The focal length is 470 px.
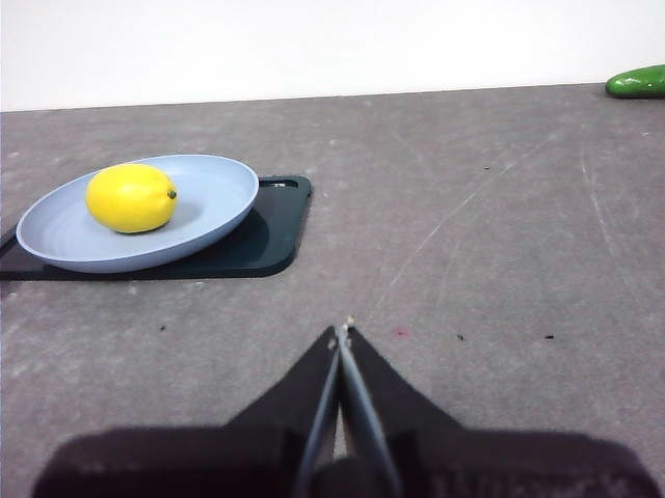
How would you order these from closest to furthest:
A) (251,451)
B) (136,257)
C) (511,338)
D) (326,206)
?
1. (251,451)
2. (511,338)
3. (136,257)
4. (326,206)

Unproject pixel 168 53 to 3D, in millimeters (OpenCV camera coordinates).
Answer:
(-268, -304, 735)

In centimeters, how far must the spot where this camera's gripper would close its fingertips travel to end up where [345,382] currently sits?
1.2

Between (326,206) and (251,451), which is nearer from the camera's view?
(251,451)

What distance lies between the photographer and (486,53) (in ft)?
2.300

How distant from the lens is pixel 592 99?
643 millimetres

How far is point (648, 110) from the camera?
0.591 meters

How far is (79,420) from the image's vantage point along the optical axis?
26.0cm

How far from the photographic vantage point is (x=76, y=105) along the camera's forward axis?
790mm

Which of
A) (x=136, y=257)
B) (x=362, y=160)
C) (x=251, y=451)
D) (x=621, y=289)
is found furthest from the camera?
(x=362, y=160)

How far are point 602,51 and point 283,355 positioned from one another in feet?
2.215

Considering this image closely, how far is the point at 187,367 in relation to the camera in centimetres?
28.7

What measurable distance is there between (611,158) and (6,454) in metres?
0.552

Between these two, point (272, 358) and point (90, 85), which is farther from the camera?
point (90, 85)

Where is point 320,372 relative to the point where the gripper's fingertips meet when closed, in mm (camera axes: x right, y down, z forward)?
(-5, -3, -24)

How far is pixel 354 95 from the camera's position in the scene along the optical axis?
2.426ft

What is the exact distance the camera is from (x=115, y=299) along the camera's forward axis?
1.144 feet

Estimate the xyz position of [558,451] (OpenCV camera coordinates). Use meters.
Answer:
(0.025, 0.024, 0.055)

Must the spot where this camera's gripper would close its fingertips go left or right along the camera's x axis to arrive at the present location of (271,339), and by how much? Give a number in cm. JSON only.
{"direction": "left", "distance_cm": 4.6}

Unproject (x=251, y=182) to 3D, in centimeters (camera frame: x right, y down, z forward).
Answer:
(-8.1, -6.0, 42.8)

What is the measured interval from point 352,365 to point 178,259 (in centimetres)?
30.4

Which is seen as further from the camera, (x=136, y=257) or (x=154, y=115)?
(x=154, y=115)

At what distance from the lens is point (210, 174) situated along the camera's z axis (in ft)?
1.548

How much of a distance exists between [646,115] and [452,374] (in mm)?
495

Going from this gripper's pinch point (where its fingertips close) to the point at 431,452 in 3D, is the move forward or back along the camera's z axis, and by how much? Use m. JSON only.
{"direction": "back", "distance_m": 0.069}

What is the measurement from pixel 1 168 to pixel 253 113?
32.8 cm

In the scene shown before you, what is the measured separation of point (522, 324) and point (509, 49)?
21.30 inches
